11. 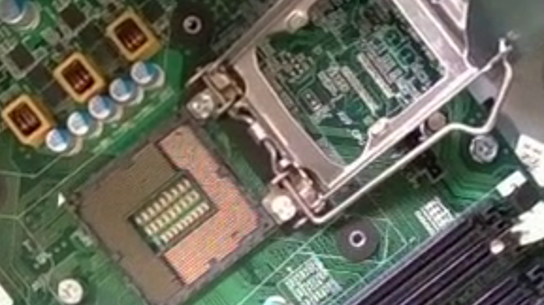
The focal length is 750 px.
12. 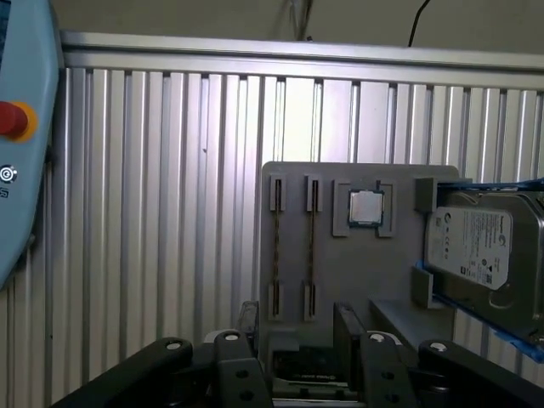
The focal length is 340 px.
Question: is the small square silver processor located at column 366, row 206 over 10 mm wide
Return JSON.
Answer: {"result": true}

